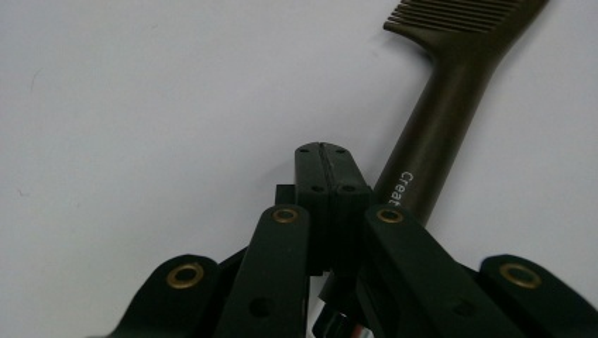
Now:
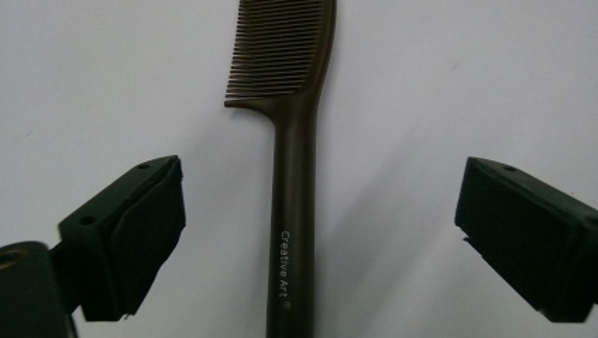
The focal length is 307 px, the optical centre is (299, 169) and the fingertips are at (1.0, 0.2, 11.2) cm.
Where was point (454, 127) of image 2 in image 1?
out of view
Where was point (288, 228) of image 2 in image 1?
[412, 171]
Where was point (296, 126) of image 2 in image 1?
[467, 67]
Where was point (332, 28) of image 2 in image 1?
out of view
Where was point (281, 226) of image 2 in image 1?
[402, 166]
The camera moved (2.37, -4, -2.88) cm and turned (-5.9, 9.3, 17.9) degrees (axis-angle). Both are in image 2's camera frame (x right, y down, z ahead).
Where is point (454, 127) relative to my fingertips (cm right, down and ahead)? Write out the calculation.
In image 1: out of view, so can't triangulate
Estimated depth ≈ 14.1 cm
Right of the camera = (x - centre x) · depth / focal length = (454 - 299) · 14.1 / 307 = 7.1 cm
Down from the camera = (y - centre y) · depth / focal length = (127 - 169) · 14.1 / 307 = -1.9 cm
From the fingertips = (right, down, depth) - fingertips = (7.1, -1.9, 14.1) - (1.0, 0.2, 11.2) = (6.1, -2.1, 2.9) cm
Between the fingers? no
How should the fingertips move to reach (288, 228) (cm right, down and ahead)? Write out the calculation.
In image 1: (412, 171)
Lens distortion: small
Corrected for the turn = (412, 171) rotated by (5.9, -9.3, -17.9) degrees = (350, 114)
Disparity in y = 114 - 228 = -114 px
Pixels from centre = 114 - 169 = -55 px
Depth = (focal length · move down - pixels from centre · move ahead) / disparity = (307 · (-4) - (-55) · (-2.88)) / (-114) = (-1228 - 158.4) / (-114) = -1386.4 / (-114) = 12.2 cm
Right of the camera = (x - centre x) · depth / focal length = (288 - 299) · 12.2 / 307 = -0.4 cm
Down from the camera = (y - centre y) · depth / focal length = (228 - 169) · 12.2 / 307 = 2.3 cm
From the fingertips = (right, down, depth) - fingertips = (-0.4, 2.3, 12.2) - (1.0, 0.2, 11.2) = (-1.4, 2.1, 1.0) cm
Between the fingers? no
